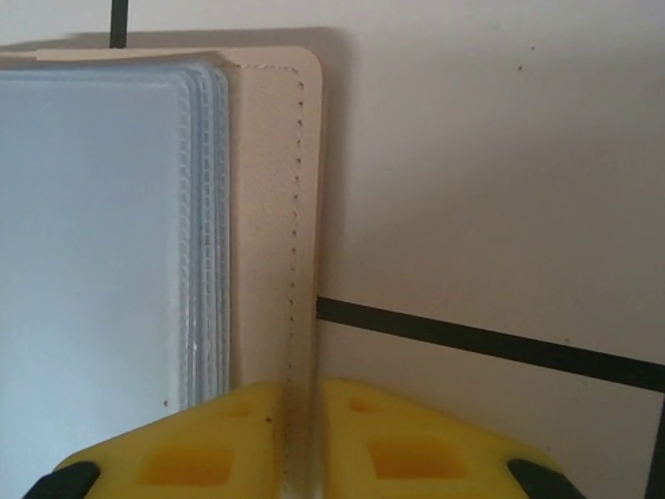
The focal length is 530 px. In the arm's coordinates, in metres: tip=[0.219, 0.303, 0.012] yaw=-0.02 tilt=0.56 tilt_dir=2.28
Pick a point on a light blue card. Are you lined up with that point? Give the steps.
Light blue card: pixel (76, 287)
Going straight down, the gripper lands at: (301, 407)
Offset right in the image: about -0.043 m
Offset up in the image: about 0.019 m
Image right, in the arm's axes = (cos(yaw), sin(yaw)) = (cos(-0.02), sin(-0.02)) = (1.000, -0.020)
Image up, in the arm's axes = (-sin(yaw), cos(yaw)) = (0.020, 1.000)
Move = offset right * image right + offset up * image up = -0.043 * (1.000, -0.020) + 0.019 * (0.020, 1.000) = (-0.043, 0.020) m
Target = tip + move = (0.219, 0.303) + (-0.043, 0.020) = (0.176, 0.323) m
Length of the move = sqrt((-0.043)^2 + 0.020^2) = 0.047 m
Lined up (within 0.02 m)? 0.047 >= 0.02, so no
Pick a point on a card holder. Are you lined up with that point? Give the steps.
Card holder: pixel (265, 220)
Going straight down, the gripper lands at: (301, 407)
Offset right in the image: about -0.004 m
Offset up in the image: about 0.033 m
Image right, in the arm's axes = (cos(yaw), sin(yaw)) = (cos(-0.02), sin(-0.02)) = (1.000, -0.020)
Image up, in the arm's axes = (-sin(yaw), cos(yaw)) = (0.020, 1.000)
Move = offset right * image right + offset up * image up = -0.004 * (1.000, -0.020) + 0.033 * (0.020, 1.000) = (-0.003, 0.033) m
Target = tip + move = (0.219, 0.303) + (-0.003, 0.033) = (0.216, 0.336) m
Length of the move = sqrt((-0.003)^2 + 0.033^2) = 0.033 m
Lined up (within 0.02 m)? 0.033 >= 0.02, so no
